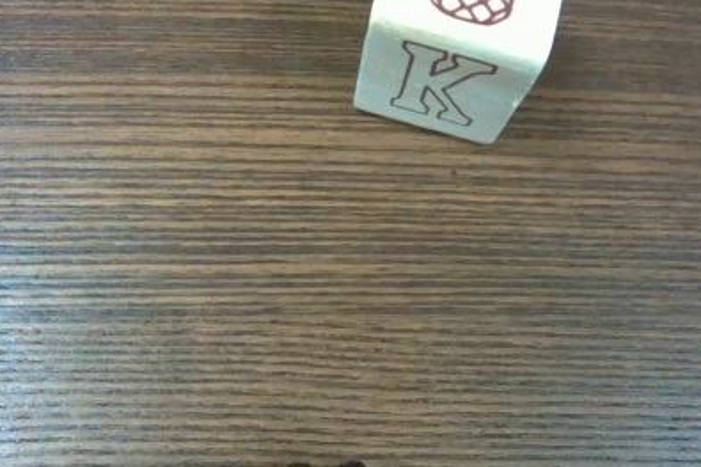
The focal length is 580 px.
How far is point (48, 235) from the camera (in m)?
0.112
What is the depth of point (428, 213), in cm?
11.8
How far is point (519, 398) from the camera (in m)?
0.110
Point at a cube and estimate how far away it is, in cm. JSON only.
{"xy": [464, 22], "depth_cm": 9.4}
